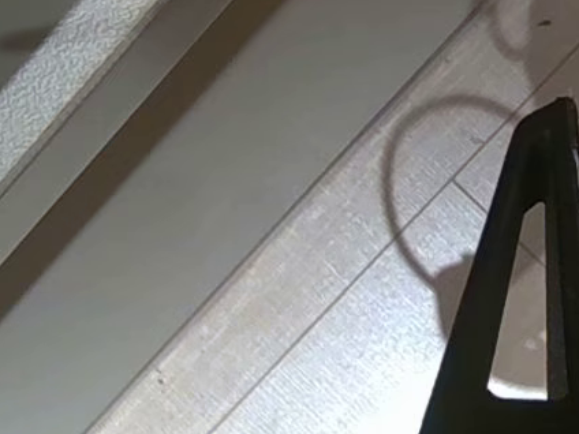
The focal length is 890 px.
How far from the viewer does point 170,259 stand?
499 mm

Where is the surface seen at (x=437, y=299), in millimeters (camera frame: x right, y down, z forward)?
(91, 51, 547)

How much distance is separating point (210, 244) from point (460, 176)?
0.150m

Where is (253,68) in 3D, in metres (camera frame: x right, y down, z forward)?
(-0.017, -0.076, 0.466)

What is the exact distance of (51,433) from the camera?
53.8 cm

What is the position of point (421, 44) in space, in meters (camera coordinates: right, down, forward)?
(0.066, -0.087, 0.442)

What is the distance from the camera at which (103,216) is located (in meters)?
0.503

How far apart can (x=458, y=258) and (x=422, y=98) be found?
0.100 meters

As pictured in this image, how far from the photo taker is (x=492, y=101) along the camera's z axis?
51.3cm

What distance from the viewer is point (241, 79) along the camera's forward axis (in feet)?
1.538

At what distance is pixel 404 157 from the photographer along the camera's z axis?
0.533 metres

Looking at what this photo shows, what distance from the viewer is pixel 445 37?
17.25 inches

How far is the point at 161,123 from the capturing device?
49.1 cm

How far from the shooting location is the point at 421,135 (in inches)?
20.78
